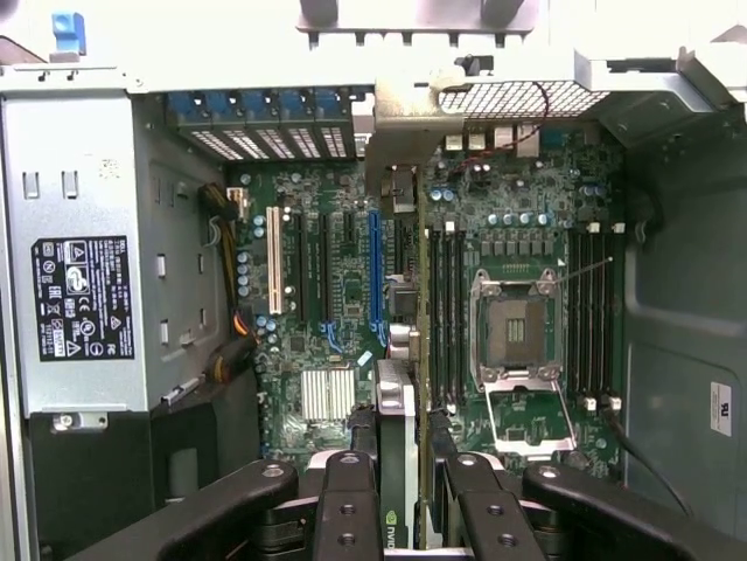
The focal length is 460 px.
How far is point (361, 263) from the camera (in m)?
0.378
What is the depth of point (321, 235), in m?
0.377
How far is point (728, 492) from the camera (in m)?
0.274
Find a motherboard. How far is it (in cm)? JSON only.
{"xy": [525, 242], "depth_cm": 37.4}
